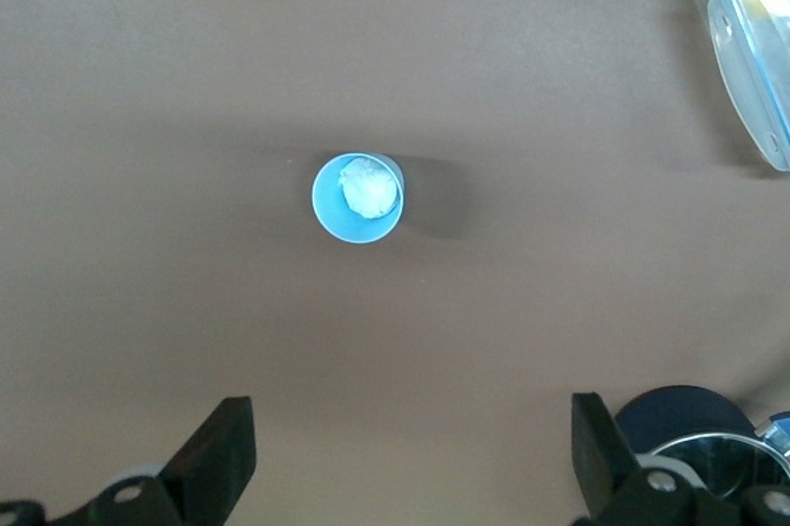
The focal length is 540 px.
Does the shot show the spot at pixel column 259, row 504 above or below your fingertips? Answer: below
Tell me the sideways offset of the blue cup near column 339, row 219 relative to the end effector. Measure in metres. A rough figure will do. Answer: left by 0.09
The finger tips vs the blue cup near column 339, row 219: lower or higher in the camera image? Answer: lower
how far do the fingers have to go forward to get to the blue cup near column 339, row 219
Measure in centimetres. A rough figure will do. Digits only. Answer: 33
